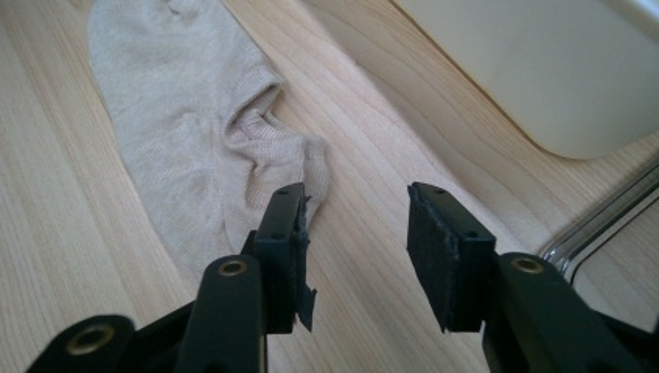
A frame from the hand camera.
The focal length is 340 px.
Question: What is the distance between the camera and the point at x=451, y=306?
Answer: Approx. 72 mm

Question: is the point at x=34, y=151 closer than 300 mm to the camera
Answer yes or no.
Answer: Yes

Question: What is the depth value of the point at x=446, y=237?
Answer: Approx. 73 mm

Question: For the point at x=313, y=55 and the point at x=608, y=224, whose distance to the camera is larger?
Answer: The point at x=313, y=55

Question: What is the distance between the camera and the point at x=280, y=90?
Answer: Approx. 175 mm

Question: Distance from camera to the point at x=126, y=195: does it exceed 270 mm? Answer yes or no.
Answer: No

